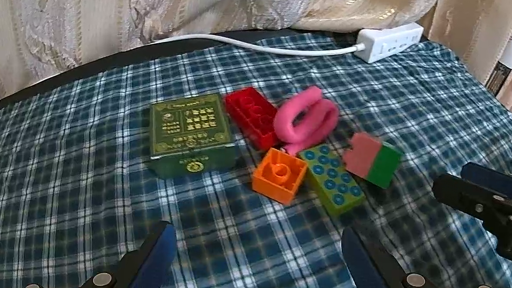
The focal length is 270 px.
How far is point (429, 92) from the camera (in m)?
0.321
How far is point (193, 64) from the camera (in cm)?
32.6
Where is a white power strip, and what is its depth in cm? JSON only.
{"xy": [383, 43], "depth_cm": 34.0}
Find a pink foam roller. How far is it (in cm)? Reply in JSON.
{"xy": [320, 120], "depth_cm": 23.2}
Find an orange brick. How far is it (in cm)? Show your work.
Pixel: (279, 174)
Opposite edges: (268, 197), (288, 154)
Span in the image = √((288 − 268)² + (197 − 154)²) = 47 px
Actual span ≈ 3.6 cm
Depth = focal length × actual span / span in the image = 270 × 3.6 / 47 = 20.7 cm
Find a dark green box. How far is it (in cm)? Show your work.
Pixel: (190, 130)
Opposite edges: (150, 141), (229, 129)
Span in the image = √((229 − 150)² + (141 − 129)²) = 80 px
Actual span ≈ 6.3 cm
Depth = focal length × actual span / span in the image = 270 × 6.3 / 80 = 21.3 cm
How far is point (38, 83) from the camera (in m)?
0.307
